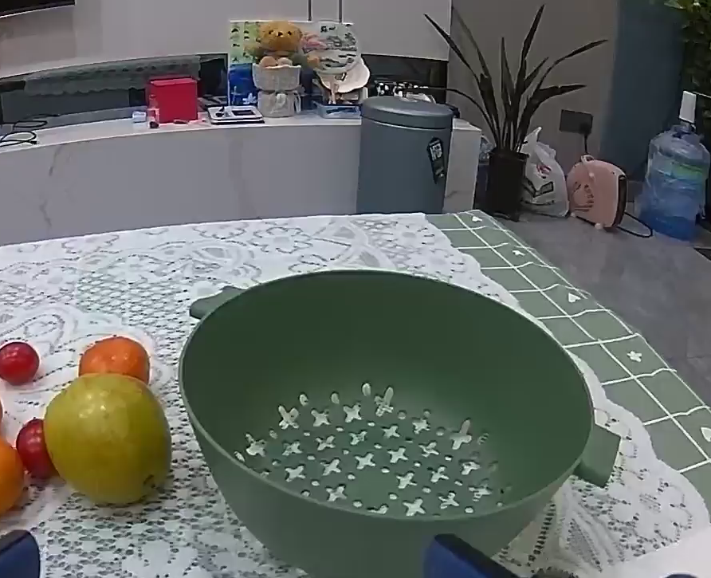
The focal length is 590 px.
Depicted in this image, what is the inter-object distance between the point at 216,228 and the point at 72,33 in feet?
4.44

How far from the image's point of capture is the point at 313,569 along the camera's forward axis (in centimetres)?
23.5

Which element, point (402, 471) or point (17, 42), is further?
point (17, 42)

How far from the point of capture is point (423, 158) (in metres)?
1.57

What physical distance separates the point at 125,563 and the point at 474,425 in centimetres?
21.7

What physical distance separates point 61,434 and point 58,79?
174.3 centimetres

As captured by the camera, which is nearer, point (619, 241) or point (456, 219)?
point (456, 219)

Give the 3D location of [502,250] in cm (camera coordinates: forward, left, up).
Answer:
(65.0, -16.3, 4.6)

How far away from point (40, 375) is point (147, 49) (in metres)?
1.57

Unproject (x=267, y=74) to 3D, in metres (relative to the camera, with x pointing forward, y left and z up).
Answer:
(1.713, 0.238, 0.652)

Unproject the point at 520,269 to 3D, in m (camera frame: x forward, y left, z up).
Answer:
(0.610, -0.173, 0.024)

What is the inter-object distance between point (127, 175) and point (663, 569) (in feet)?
5.20

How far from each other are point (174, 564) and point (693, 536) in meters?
0.30

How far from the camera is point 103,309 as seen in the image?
0.47 metres

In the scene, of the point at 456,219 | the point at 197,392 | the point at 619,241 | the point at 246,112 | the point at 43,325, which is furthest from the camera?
the point at 619,241

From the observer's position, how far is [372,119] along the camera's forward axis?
1573 mm

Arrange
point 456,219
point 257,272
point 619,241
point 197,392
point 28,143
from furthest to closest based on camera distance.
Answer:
1. point 619,241
2. point 28,143
3. point 456,219
4. point 257,272
5. point 197,392

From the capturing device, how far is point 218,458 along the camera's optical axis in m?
0.22

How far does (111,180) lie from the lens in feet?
5.09

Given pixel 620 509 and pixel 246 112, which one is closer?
pixel 620 509

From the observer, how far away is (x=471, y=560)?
108 millimetres

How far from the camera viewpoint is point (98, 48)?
160.7 cm

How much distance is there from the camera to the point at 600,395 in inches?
16.72
